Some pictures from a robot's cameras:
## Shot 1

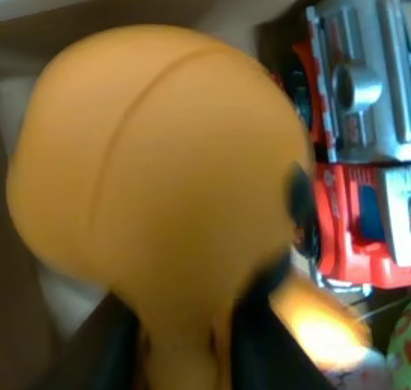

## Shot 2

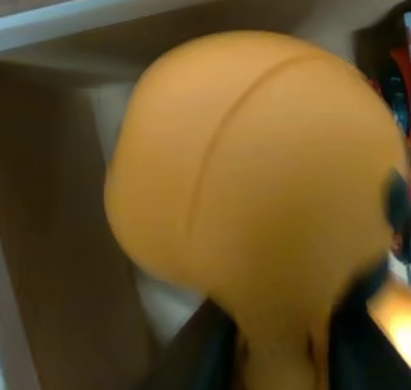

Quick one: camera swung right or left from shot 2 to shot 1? right
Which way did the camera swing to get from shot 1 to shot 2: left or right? left
